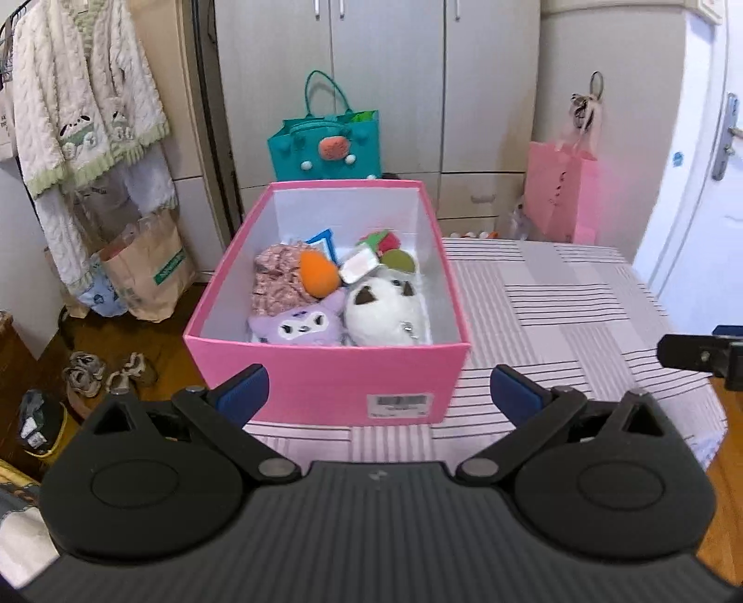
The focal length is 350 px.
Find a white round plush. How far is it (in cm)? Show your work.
Location: (380, 321)
Edges: (345, 311), (421, 311)
Size in the image = 421 − 345 = 76 px
Real size ≈ 7.1 cm
Distance from the camera = focal length × real size / size in the image = 350 × 7.1 / 76 = 32.7 cm
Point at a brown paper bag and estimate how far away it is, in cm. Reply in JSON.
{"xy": [148, 265], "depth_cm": 100.9}
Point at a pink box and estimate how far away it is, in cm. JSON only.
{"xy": [318, 386], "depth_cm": 24.6}
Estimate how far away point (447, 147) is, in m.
1.11
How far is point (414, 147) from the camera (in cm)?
109.4
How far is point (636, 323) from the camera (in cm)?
38.2
